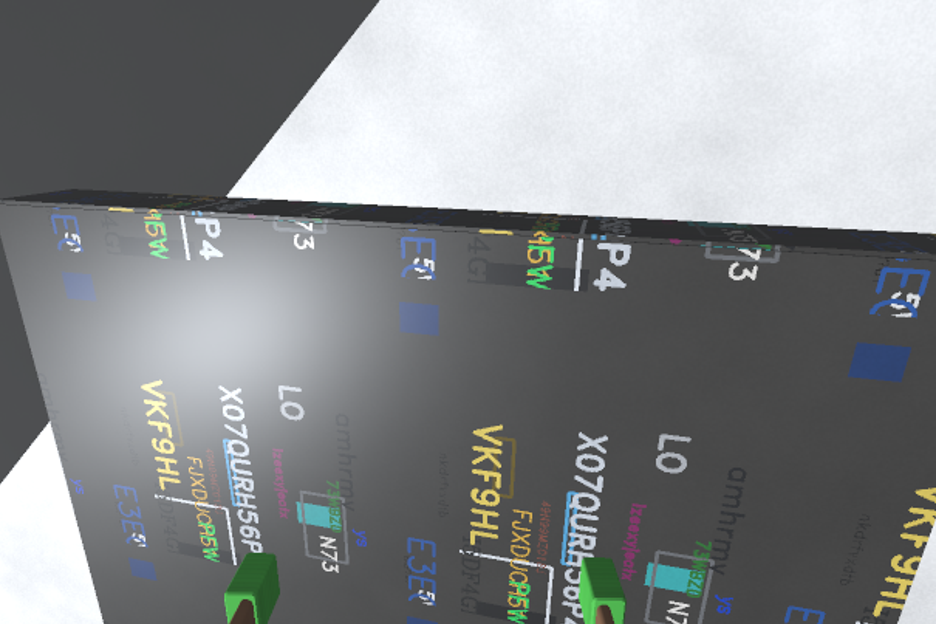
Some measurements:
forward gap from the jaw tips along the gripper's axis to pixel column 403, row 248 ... 1cm
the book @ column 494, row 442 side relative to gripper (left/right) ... Right
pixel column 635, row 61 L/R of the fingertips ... Right
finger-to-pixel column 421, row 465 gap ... 3cm
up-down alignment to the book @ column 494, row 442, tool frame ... Up 3cm
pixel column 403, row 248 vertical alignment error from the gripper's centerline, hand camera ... Up 8cm
